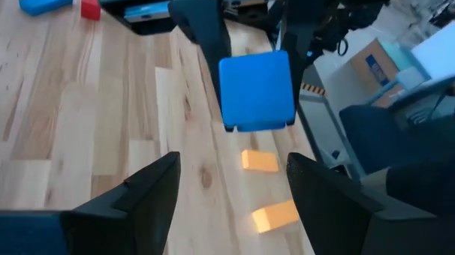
Where does the block sit relative to the end effector, in its frame, along all three axes, in inches? Tell me briefly. Should be 0.3 in right, 1.3 in up and 0.3 in forward.
The blue bar: lateral and vertical shift needed to align the TCP, in inches? Tell me briefly. I'd say 10.9 in left and 4.2 in up.
As the gripper's camera sees it, which way, up or down, to aim at the red cube? Tell me briefly. Up from the camera's view.
What is the remaining forward travel for the fingers to reach the blue bar, in inches? Tell me briefly. The blue bar: 12.6 in.
